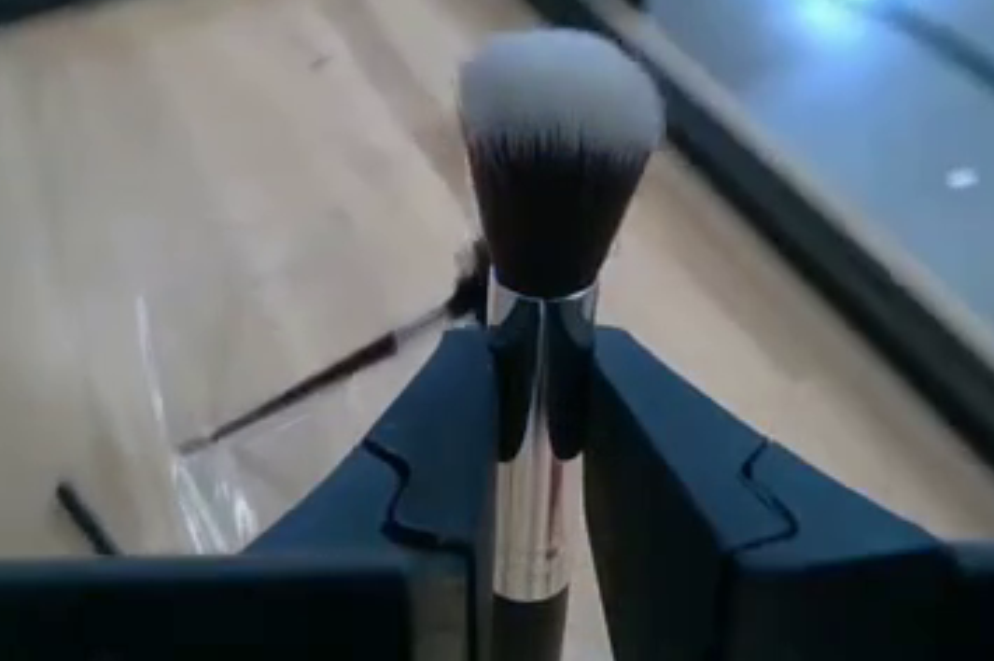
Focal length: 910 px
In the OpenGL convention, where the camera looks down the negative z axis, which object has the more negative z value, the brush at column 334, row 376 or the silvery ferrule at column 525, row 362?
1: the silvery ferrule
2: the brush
2: the brush

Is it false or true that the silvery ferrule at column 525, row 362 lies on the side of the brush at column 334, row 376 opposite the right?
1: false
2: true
1: false

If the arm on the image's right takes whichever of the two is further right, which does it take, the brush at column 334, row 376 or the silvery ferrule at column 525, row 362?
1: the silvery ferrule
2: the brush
1: the silvery ferrule

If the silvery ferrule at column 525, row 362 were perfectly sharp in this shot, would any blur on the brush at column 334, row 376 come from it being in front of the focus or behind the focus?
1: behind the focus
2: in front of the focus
1: behind the focus

